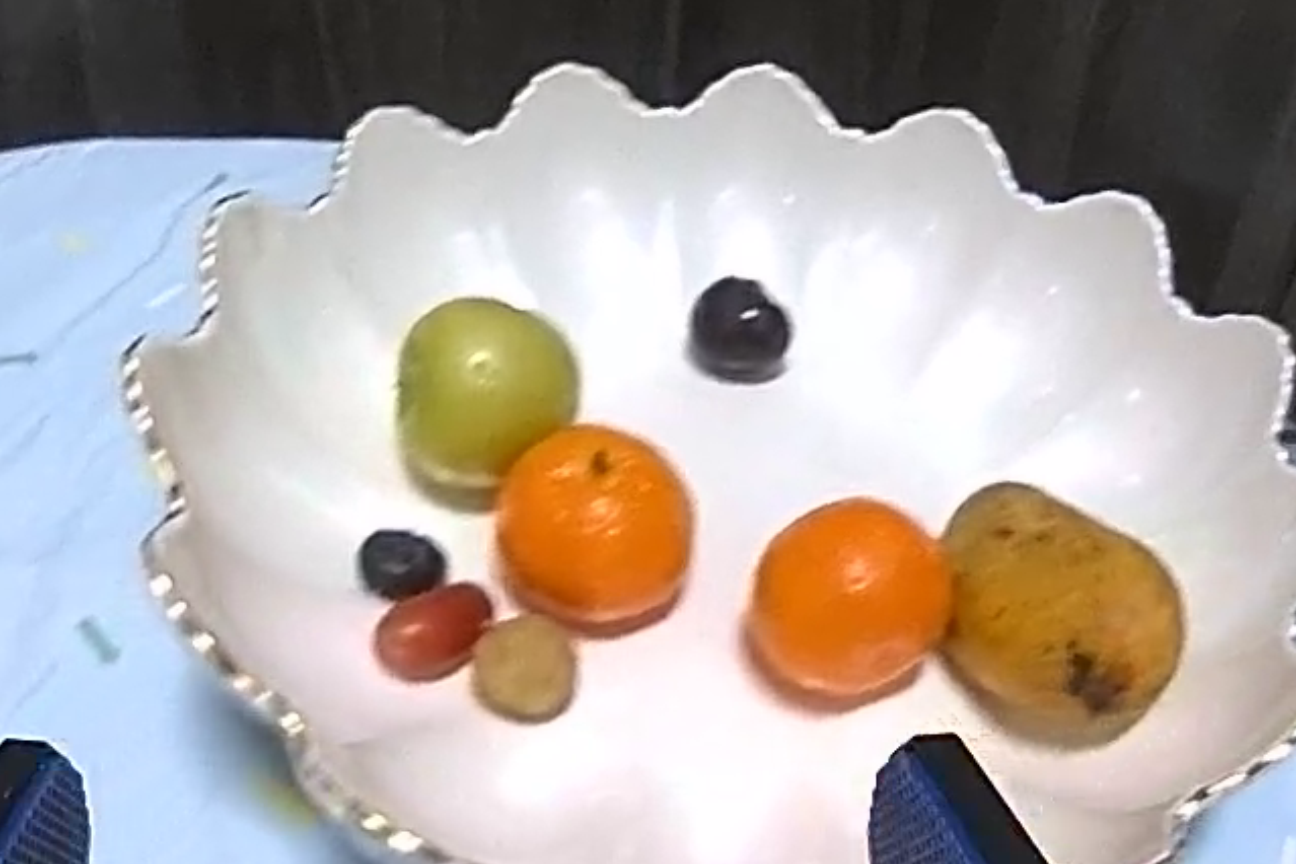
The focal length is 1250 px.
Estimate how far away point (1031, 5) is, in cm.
46.6
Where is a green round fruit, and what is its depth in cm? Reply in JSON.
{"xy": [485, 378], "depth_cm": 30.2}
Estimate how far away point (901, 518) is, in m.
0.262
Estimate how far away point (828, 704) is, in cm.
27.6
